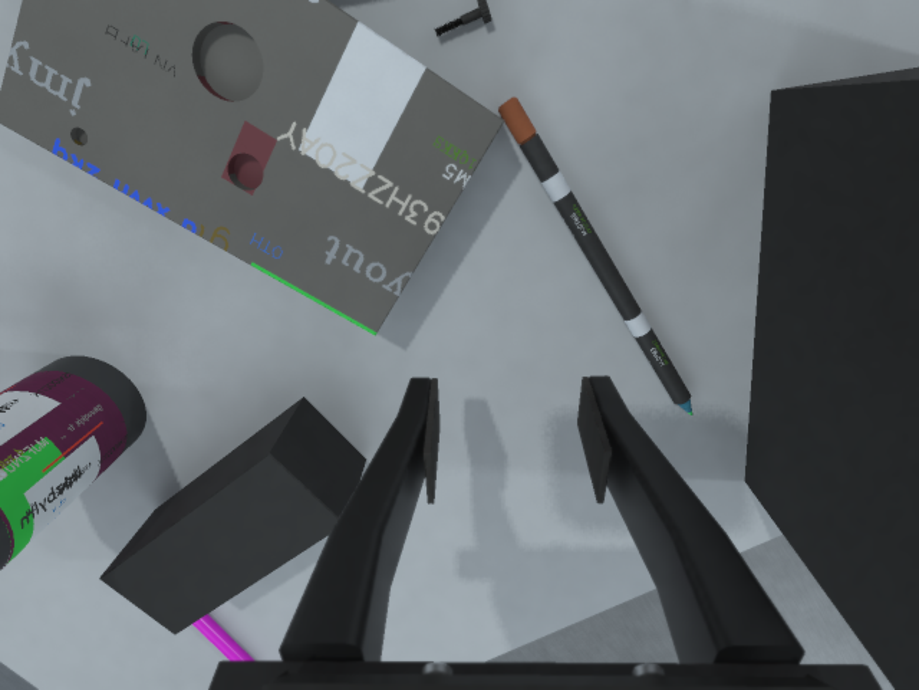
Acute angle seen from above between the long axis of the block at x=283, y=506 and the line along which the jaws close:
37°
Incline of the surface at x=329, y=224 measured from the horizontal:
0°
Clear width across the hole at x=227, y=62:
0.021 metres
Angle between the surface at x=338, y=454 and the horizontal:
90°
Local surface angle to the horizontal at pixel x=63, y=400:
90°
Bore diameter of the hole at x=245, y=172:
0.011 metres
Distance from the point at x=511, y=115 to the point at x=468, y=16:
0.033 metres
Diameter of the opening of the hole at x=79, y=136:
0.005 metres
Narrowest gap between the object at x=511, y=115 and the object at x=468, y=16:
0.024 metres
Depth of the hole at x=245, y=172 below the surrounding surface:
0.005 metres
